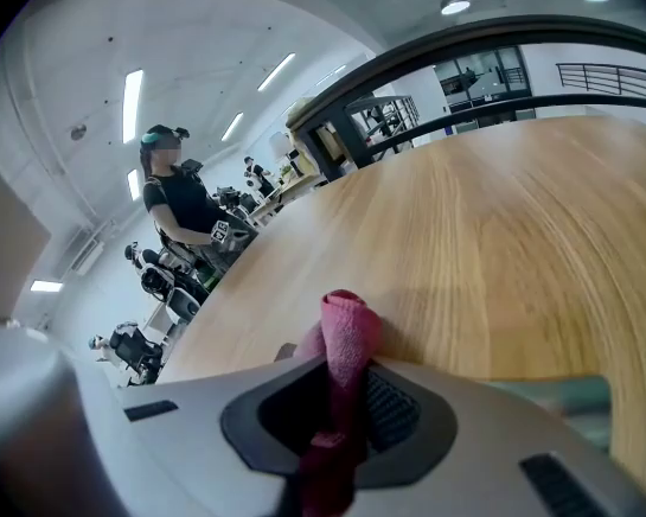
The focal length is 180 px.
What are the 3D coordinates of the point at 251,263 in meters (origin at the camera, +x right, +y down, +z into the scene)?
(-0.176, 0.012, 0.431)

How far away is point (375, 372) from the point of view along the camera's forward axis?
0.256 feet

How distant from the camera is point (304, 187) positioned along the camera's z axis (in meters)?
1.140

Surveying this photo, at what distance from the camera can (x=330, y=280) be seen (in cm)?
20.5

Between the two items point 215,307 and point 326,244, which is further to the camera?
point 215,307

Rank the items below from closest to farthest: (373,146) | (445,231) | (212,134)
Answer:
(445,231) < (373,146) < (212,134)

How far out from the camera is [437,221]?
0.545ft

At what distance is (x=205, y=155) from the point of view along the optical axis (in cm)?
454.6

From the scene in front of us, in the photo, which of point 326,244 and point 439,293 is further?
point 326,244

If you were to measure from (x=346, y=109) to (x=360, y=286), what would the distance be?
600 mm

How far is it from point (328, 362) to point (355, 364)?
0.049 ft

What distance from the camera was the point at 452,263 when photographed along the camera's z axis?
0.124 meters

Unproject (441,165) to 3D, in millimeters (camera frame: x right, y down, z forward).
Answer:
(198, -162, 247)

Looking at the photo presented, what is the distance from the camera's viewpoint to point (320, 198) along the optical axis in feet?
1.601

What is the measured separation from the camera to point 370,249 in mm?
201

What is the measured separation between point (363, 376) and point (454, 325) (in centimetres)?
6.8

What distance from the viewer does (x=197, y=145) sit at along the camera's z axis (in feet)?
13.944

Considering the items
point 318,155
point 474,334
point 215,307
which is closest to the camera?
point 474,334

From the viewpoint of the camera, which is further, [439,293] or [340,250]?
[340,250]

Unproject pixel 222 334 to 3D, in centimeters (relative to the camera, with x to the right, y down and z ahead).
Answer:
(-17.3, 12.7, 27.1)

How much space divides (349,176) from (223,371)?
0.544 m

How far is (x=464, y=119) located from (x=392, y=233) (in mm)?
539

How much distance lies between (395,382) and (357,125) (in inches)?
27.07
